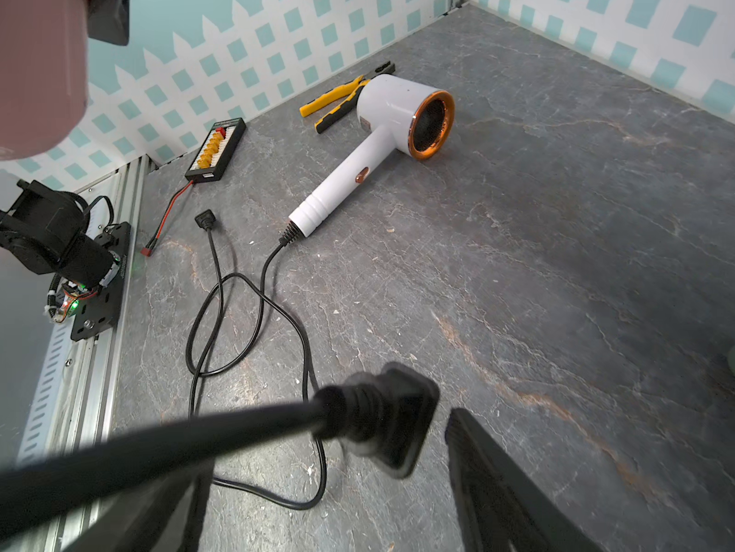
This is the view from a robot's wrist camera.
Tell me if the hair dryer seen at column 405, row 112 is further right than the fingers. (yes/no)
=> Yes.
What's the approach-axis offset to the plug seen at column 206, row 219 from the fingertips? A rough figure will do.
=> 37cm.
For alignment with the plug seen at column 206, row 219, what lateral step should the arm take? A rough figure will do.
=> 17cm to the left.
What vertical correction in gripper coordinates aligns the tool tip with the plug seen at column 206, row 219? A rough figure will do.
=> 6cm down.
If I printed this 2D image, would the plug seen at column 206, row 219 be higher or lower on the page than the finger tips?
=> Higher.
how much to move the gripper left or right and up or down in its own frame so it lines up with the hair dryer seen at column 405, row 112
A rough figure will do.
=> 9cm to the right, 8cm up.
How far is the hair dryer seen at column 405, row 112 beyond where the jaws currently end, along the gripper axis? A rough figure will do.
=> 34cm.
